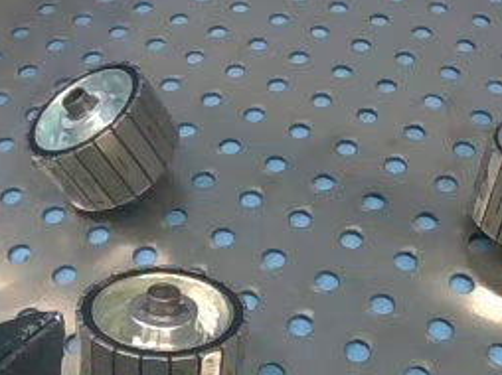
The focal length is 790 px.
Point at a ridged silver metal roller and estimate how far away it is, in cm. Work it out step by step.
Pixel: (103, 135)
Opposite edges: (56, 181), (154, 93)
Apparent span = sqrt((154 - 56)^2 + (181 - 93)^2) = 132 px
Physical span: about 3.8 cm
Depth = focal length * physical span / apparent span = 790 * 3.8 / 132 = 22.7 cm
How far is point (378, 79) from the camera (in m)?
0.273
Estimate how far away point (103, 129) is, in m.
0.214
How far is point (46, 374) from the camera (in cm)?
9.6
